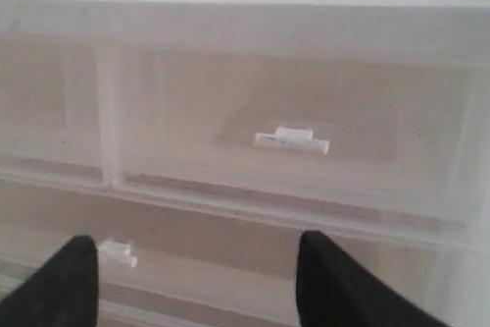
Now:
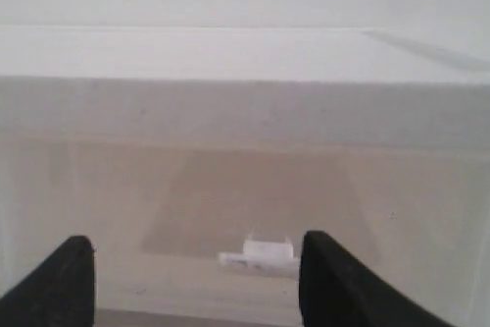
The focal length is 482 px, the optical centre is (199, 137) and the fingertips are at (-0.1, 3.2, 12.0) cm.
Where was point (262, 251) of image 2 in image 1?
[289, 133]
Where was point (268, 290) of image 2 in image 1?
[293, 167]
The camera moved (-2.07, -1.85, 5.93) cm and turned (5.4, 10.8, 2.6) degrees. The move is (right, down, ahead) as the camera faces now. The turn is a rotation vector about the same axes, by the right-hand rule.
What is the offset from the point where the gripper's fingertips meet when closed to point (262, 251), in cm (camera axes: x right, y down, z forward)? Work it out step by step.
Same point in image 1: (289, 133)
Lens distortion: small
Without the rotation = (289, 133) rotated by (-5.4, -10.8, -2.6) degrees = (198, 176)
Shift in y = 176 - 251 = -75 px
Pixels from centre = 176 - 137 = 39 px
Depth = (focal length · move down - pixels from centre · move ahead) / shift = (482 · (-1.85) - 39 · 5.93) / (-75) = (-891.7 - 231.27) / (-75) = -1122.97 / (-75) = 15.0 cm
Right of the camera = (x - centre x) · depth / focal length = (262 - 199) · 15.0 / 482 = 2.0 cm
Down from the camera = (y - centre y) · depth / focal length = (251 - 137) · 15.0 / 482 = 3.5 cm
Offset = (right, down, depth) - fingertips = (2.0, 3.5, 15.0) - (-0.1, 3.2, 12.0) = (2.1, 0.3, 3.0) cm
Would the fingertips close on that exact spot? no
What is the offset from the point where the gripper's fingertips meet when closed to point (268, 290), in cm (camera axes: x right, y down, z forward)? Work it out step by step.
Same point in image 1: (293, 167)
Lens distortion: small
Without the rotation = (293, 167) rotated by (-5.4, -10.8, -2.6) degrees = (204, 210)
Shift in y = 210 - 290 = -80 px
Pixels from centre = 210 - 137 = 73 px
Depth = (focal length · move down - pixels from centre · move ahead) / shift = (482 · (-1.85) - 73 · 5.93) / (-80) = (-891.7 - 432.89) / (-80) = -1324.59 / (-80) = 16.6 cm
Right of the camera = (x - centre x) · depth / focal length = (268 - 199) · 16.6 / 482 = 2.4 cm
Down from the camera = (y - centre y) · depth / focal length = (290 - 137) · 16.6 / 482 = 5.3 cm
Offset = (right, down, depth) - fingertips = (2.4, 5.3, 16.6) - (-0.1, 3.2, 12.0) = (2.5, 2.1, 4.6) cm
Would the fingertips close on that exact spot? no
